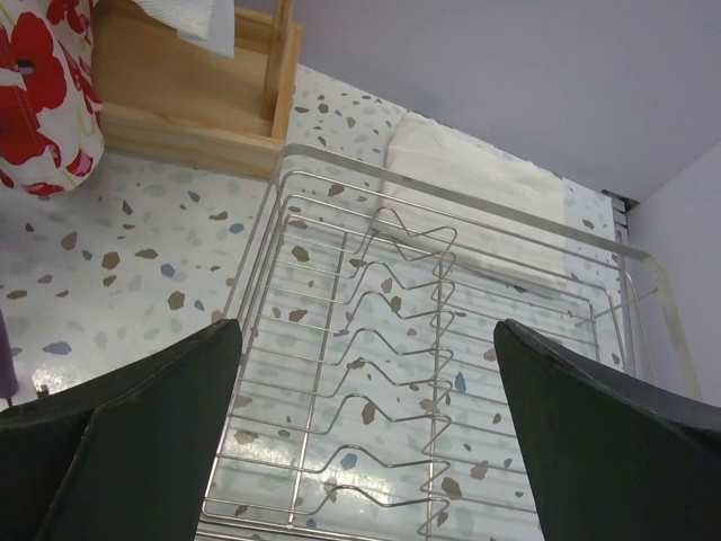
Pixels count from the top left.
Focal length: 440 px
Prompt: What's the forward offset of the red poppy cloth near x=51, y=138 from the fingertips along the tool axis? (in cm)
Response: In the gripper's forward direction, the gap from the tips to the red poppy cloth near x=51, y=138 measures 17.8 cm.

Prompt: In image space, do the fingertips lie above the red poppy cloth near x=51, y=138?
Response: No.

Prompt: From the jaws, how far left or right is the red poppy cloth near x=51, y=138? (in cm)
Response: The sideways correction needed to align the end effector with the red poppy cloth near x=51, y=138 is 21.3 cm to the left.

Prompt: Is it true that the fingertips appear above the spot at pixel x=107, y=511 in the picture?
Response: Yes.

